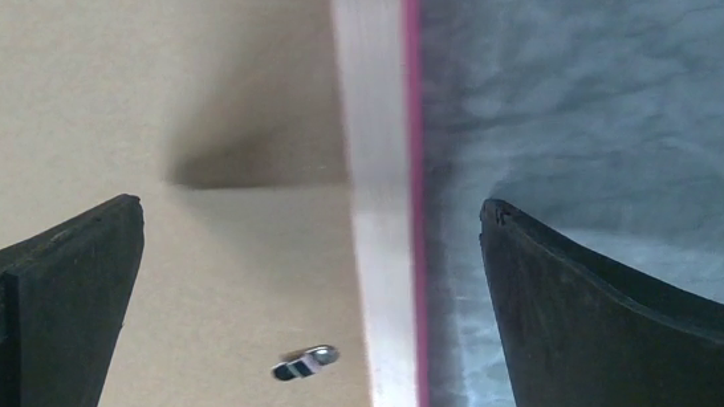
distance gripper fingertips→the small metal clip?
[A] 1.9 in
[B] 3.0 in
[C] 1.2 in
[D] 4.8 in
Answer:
B
